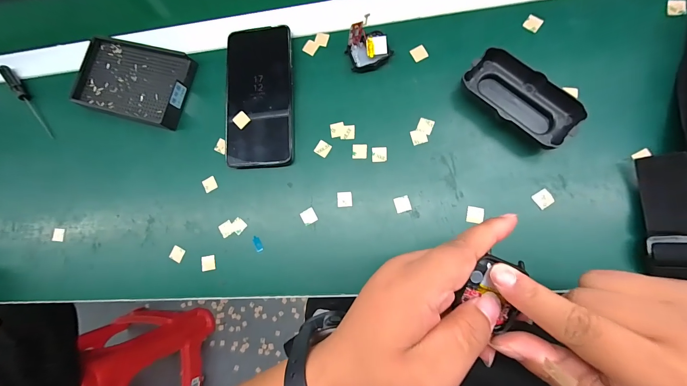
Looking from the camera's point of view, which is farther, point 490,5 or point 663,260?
point 490,5

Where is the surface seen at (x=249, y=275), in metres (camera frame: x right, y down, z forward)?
(-0.102, 0.090, 0.321)

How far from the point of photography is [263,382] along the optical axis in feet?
0.781

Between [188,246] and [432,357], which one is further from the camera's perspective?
[188,246]

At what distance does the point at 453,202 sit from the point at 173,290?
1.063 feet

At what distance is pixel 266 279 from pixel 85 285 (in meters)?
0.230

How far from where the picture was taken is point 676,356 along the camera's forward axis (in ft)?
0.433

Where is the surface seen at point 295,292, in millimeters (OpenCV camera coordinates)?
(-50, 105, 311)

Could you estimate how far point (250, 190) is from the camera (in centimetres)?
33.3

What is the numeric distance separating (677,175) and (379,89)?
0.897 ft

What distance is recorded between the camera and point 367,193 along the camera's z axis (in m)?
0.317

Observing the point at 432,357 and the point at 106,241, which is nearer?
the point at 432,357

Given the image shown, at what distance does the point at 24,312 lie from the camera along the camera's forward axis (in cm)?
60.3

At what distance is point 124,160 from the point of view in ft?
1.198

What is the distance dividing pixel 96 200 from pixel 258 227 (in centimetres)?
21.4

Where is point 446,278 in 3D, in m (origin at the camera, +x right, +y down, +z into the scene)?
(0.055, 0.046, 0.159)

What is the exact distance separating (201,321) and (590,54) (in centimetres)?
119.6

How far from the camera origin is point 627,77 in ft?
0.974

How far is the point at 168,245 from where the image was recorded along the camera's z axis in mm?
345

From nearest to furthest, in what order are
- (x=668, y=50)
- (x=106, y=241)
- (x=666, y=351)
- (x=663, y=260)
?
(x=666, y=351)
(x=663, y=260)
(x=668, y=50)
(x=106, y=241)

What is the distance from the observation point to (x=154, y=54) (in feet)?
1.184

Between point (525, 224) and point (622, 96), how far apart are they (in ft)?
0.536

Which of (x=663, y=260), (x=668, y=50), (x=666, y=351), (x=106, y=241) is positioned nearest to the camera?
(x=666, y=351)
